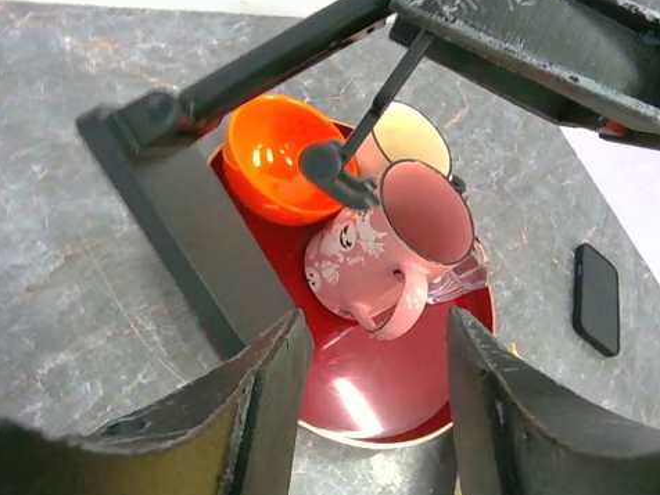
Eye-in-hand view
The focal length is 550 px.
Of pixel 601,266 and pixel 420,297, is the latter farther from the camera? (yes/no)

No

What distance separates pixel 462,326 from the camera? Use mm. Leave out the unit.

125

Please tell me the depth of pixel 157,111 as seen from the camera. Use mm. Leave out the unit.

166

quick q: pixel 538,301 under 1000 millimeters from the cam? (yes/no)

Yes

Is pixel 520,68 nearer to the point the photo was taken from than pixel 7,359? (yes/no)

Yes

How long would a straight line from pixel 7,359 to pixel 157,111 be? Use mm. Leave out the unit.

232

